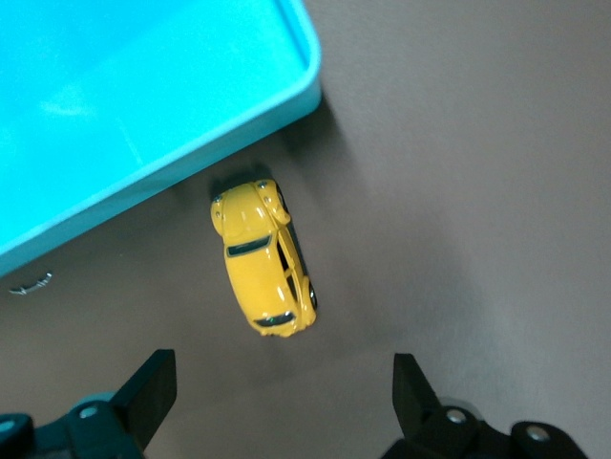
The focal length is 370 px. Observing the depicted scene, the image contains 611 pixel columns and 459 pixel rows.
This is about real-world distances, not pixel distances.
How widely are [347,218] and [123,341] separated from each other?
204 millimetres

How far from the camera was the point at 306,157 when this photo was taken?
0.246m

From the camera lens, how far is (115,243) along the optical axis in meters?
0.277

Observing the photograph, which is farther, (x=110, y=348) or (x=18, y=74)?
(x=110, y=348)

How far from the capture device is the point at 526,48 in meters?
0.216

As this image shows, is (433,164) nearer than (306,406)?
Yes

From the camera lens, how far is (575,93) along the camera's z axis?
21.7 centimetres

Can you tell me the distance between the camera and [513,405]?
0.262m

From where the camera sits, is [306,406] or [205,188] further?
[306,406]

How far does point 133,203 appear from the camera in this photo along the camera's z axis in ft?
0.821

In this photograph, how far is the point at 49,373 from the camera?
310 mm

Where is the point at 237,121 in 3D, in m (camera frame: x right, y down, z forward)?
(-0.031, -0.048, 0.160)

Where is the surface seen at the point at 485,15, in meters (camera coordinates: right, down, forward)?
(0.104, -0.128, 0.215)

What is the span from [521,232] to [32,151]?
1.138 feet

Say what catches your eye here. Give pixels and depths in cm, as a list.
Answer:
- tiny yellow-orange beetle-shaped toy car (263, 256): 22.8 cm

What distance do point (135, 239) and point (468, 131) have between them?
9.55 inches

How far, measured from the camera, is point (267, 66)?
9.30 inches

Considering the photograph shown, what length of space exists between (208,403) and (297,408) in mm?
72
